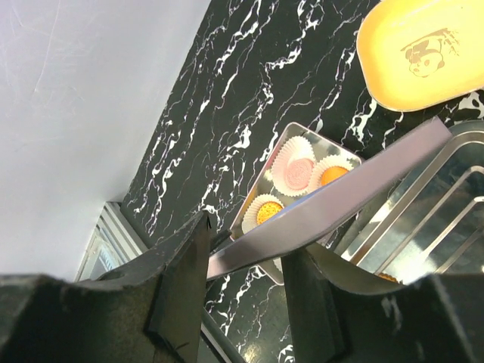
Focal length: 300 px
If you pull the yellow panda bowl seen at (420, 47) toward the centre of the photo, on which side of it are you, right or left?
left
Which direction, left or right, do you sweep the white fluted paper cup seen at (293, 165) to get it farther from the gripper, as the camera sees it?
right
